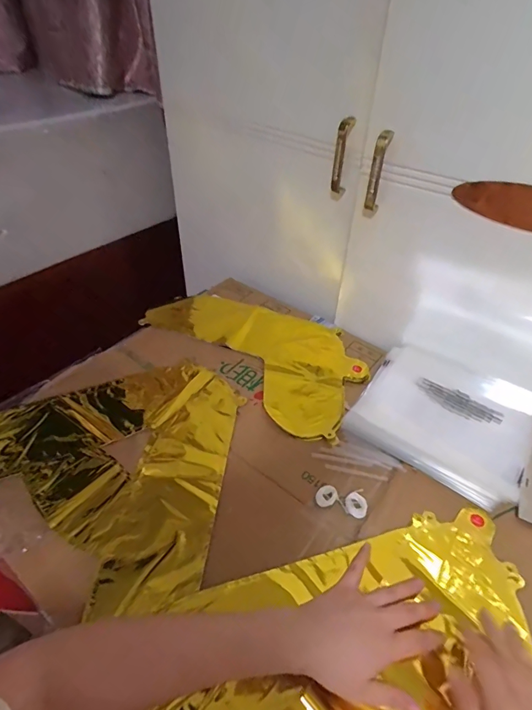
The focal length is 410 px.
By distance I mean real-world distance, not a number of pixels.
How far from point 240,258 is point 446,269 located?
1.741ft

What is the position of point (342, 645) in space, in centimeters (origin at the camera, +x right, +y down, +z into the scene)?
(6.8, 25.7, 36.3)

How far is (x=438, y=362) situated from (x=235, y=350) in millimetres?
327

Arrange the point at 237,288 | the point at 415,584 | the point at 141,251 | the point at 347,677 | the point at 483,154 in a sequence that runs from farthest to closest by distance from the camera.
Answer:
the point at 141,251 → the point at 237,288 → the point at 483,154 → the point at 415,584 → the point at 347,677

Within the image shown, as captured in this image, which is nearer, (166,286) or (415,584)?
(415,584)

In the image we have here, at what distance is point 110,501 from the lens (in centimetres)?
48.8

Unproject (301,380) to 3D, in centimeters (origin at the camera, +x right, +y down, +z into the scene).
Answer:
(5.5, 3.9, 63.6)

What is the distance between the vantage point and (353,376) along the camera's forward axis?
0.646m

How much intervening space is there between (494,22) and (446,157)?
0.499 feet

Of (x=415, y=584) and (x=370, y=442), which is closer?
(x=415, y=584)

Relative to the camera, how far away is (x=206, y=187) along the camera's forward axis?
3.169 feet

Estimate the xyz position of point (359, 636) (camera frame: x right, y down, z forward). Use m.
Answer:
(0.085, 0.254, 0.370)

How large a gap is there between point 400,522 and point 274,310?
44.2 cm

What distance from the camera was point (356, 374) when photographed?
0.649 metres

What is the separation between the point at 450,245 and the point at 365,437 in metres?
0.304

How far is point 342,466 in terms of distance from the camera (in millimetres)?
533

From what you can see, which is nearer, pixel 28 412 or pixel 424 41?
pixel 424 41

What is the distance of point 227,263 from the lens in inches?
40.85

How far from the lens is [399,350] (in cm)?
67.0

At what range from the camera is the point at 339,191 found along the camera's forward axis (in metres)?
0.635

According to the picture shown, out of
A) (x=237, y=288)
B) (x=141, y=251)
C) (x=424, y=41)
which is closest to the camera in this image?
(x=424, y=41)

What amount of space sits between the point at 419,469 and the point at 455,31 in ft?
1.793

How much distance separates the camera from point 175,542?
1.479ft
